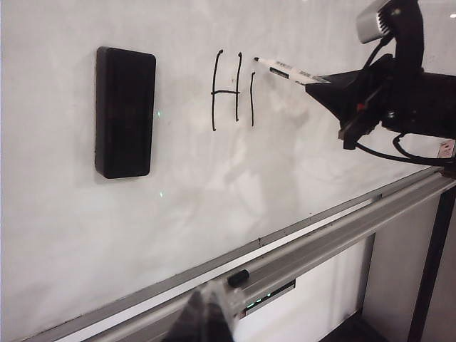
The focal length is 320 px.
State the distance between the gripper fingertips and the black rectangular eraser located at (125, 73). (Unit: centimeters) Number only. 26.6
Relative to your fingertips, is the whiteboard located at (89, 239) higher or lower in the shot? higher
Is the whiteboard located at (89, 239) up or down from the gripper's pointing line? down
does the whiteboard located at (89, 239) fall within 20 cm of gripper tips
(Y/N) N
